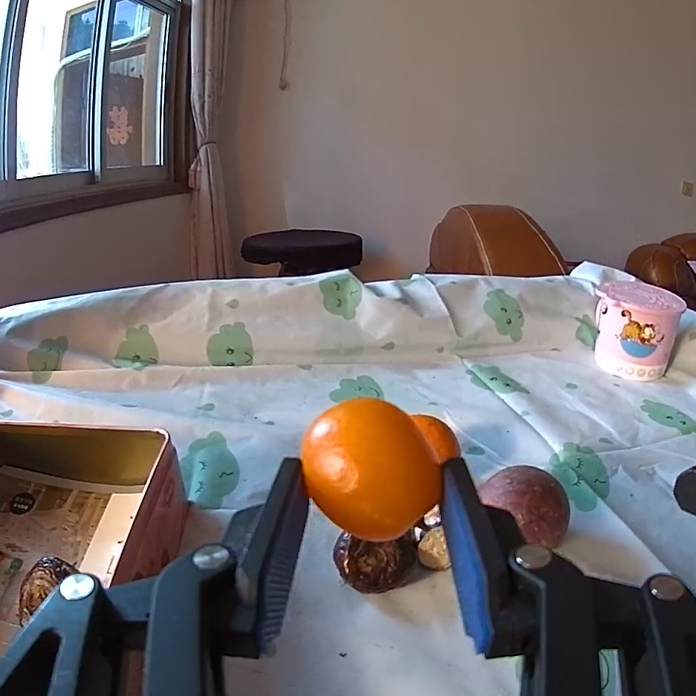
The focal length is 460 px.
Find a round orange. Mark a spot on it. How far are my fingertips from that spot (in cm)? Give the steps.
Where the fingertips would meet: at (371, 474), depth ~ 13.1 cm
Round orange: at (371, 469), depth ~ 10.4 cm
Forward = object depth - fingertip depth = 10.4 - 13.1 = -2.7 cm
Right of the fingertips ~ 0.0 cm
Down from the fingertips ~ -0.8 cm
Straight-line distance = sqrt(forward**2 + right**2 + down**2) = sqrt((-2.7)**2 + 0.0**2 + (-0.8)**2) = 2.8 cm
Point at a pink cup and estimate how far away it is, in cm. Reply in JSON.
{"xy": [639, 315], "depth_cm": 38.5}
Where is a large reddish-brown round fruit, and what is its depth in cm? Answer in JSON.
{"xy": [527, 492], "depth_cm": 19.5}
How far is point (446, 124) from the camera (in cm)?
222.9
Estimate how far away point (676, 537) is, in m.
0.21
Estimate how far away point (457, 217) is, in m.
1.65
